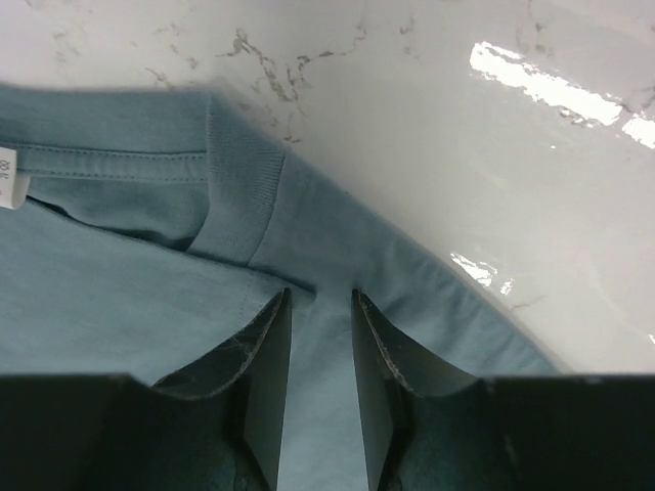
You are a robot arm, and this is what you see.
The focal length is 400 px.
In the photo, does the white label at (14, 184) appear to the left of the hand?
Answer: yes
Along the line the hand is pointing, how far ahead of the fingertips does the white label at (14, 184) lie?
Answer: ~2.3 cm
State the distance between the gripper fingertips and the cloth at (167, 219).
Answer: ~6.4 cm
